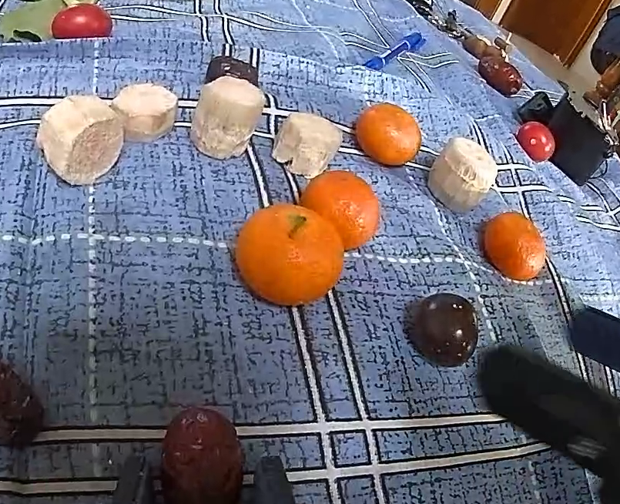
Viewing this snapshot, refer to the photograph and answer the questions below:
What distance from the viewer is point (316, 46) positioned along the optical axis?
307 mm

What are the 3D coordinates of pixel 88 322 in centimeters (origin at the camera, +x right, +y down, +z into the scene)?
(-6.7, 2.0, 13.3)

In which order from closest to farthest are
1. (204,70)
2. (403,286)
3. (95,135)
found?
1. (95,135)
2. (403,286)
3. (204,70)

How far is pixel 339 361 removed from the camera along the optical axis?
158mm

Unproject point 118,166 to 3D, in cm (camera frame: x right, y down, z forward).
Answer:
(-7.5, -3.7, 17.9)

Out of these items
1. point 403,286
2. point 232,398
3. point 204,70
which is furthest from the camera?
point 204,70

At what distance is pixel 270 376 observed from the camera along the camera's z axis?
0.476 feet

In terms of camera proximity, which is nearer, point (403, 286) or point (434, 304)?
point (434, 304)

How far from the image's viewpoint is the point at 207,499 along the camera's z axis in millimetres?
102

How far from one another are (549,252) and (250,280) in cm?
19.4

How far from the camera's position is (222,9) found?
309 mm

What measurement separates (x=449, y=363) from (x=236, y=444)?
0.293 feet

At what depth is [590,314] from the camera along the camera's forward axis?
0.163 metres

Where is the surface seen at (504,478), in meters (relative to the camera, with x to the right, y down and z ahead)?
(0.077, 0.078, 0.153)

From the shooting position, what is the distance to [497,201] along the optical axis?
26.3 centimetres

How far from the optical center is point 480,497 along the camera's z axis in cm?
14.4

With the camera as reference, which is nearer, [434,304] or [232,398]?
[232,398]

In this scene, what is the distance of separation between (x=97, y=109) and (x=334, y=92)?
0.498 ft

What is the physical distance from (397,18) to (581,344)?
36.7 cm

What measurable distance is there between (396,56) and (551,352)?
0.248 meters

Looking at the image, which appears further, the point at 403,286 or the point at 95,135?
the point at 403,286

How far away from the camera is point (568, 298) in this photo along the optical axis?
23.2 cm

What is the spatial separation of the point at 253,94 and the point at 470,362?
0.456 feet
